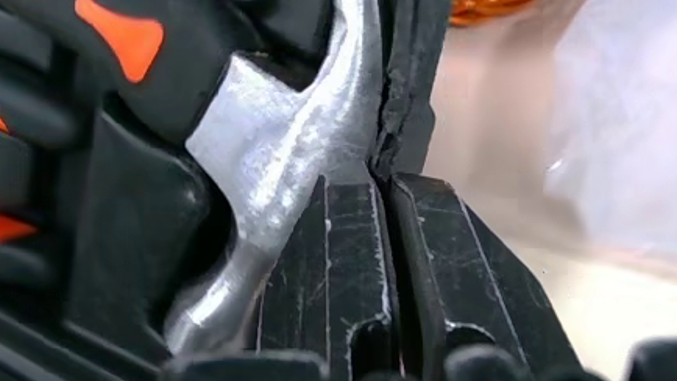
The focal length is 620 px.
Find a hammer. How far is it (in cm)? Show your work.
Pixel: (265, 135)
Edge pixels: (222, 83), (368, 149)
Size in pixels = sqrt((368 - 222)^2 + (149 - 83)^2) = 160 px
True size ≈ 3.2 cm
Distance from the camera = focal length * true size / size in pixels = 620 * 3.2 / 160 = 12.4 cm
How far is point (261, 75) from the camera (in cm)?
11.9
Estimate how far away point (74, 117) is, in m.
0.145
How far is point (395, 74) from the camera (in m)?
0.116
